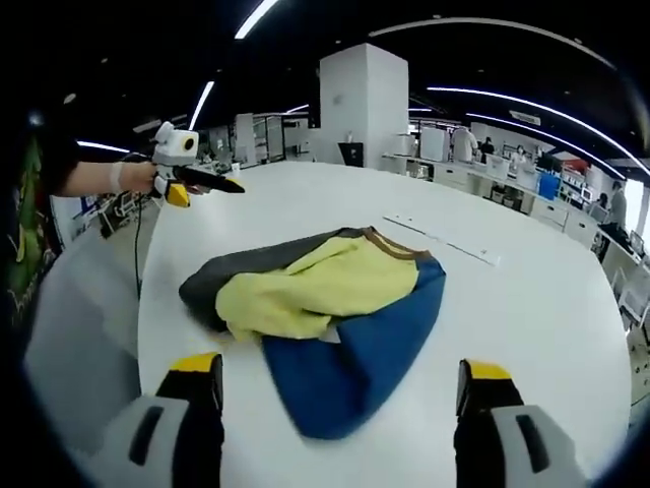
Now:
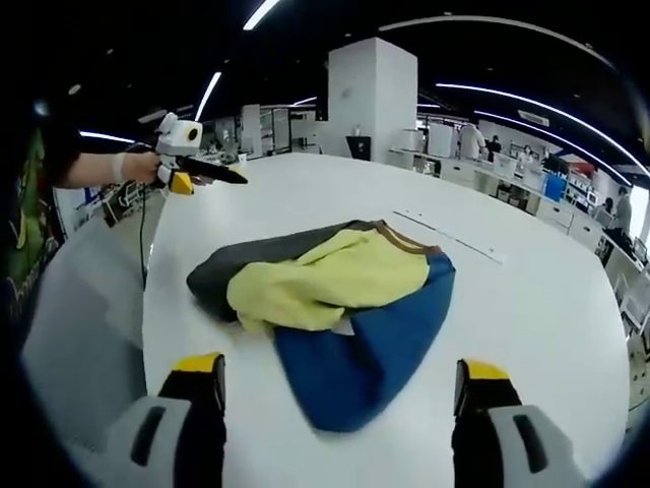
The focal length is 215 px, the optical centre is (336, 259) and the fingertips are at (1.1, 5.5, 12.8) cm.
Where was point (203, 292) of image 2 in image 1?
[195, 302]
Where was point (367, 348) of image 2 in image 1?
[353, 356]
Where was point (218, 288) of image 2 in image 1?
[209, 298]
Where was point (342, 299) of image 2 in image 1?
[330, 307]
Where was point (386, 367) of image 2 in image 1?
[372, 375]
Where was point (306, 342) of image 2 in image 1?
[294, 350]
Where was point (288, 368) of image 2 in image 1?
[277, 377]
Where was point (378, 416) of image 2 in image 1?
[365, 423]
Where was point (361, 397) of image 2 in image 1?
[347, 404]
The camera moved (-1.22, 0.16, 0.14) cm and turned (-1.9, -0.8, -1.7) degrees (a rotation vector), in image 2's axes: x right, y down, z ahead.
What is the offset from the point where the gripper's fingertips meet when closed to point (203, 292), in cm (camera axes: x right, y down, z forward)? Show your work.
Same point in image 1: (195, 302)
Lens distortion: too large to triangulate
Depth ≈ 23.4 cm
Right of the camera ≈ -17.0 cm
Down from the camera ≈ 4.2 cm
Offset = (right, down, depth) - fingertips = (-17.0, 4.2, 23.4) - (1.1, 5.5, 12.8) = (-18.1, -1.3, 10.6) cm
Would the fingertips close on that exact spot? no
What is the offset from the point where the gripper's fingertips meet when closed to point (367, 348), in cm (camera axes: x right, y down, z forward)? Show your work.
Same point in image 1: (353, 356)
Lens distortion: small
With the camera's turn undone = (353, 356) rotated by (1.9, 0.8, 1.7) degrees = (353, 348)
Disparity in x = 353 - 367 = -14 px
Pixels from centre = 353 - 336 = 17 px
Depth = (focal length · move right - pixels from centre · move ahead) / disparity = (215 · (-1.22) - 17 · 0.14) / (-14) = (-262.3 - 2.38) / (-14) = -264.68 / (-14) = 18.9 cm
Right of the camera ≈ 2.9 cm
Down from the camera ≈ 8.4 cm
Offset = (right, down, depth) - fingertips = (2.9, 8.4, 18.9) - (1.1, 5.5, 12.8) = (1.8, 2.9, 6.1) cm
Would the fingertips close on that exact spot? no
